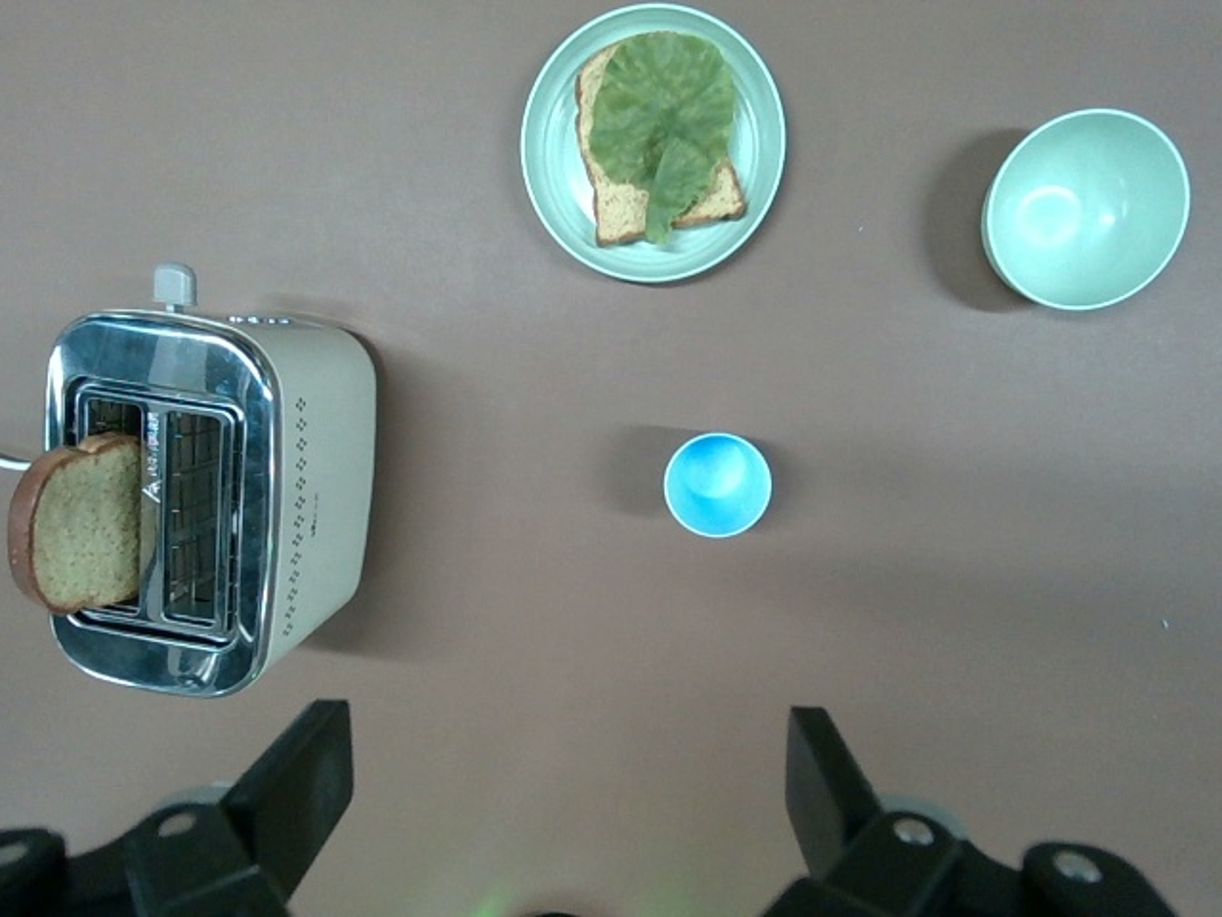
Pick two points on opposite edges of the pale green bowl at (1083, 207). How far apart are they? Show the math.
Real size ≈ 13.3 cm
Edges: (1021, 144), (1155, 277)
Apparent size = √((1155 - 1021)² + (277 - 144)²) = 189 px
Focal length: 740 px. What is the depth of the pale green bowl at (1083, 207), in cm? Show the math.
Depth = focal length × real size / apparent size = 740 × 13.3 / 189 = 52.1 cm
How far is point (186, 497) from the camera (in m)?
0.487
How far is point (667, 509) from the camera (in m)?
0.630
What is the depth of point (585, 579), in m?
0.644
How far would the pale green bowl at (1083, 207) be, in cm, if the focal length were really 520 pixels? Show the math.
Depth = focal length × real size / apparent size = 520 × 13.3 / 189 = 36.6 cm
